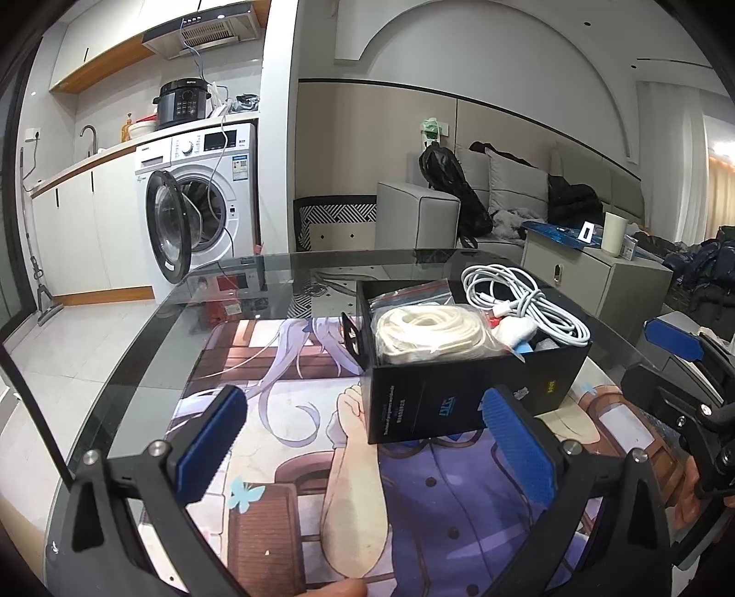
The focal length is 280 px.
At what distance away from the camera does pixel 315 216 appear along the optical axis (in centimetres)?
168.9

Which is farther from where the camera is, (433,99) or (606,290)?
(433,99)

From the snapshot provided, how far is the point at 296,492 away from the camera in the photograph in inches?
5.68

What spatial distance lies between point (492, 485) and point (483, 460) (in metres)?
0.022

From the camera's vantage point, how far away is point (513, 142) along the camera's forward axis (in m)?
1.628

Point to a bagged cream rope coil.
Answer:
(430, 333)

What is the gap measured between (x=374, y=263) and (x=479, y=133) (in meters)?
1.712

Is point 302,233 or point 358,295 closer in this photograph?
point 358,295

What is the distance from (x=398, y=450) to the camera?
178 mm

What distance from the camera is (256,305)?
0.359m

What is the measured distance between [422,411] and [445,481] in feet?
0.172

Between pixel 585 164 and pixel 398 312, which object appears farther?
pixel 585 164

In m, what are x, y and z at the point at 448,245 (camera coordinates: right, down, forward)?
(0.346, -0.249, 1.125)

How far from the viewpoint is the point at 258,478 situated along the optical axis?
5.89 inches

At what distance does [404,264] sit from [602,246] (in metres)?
0.693

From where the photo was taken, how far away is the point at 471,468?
16.1cm

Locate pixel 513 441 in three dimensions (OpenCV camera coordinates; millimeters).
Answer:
(52, 48, 81)

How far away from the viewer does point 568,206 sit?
1.318m
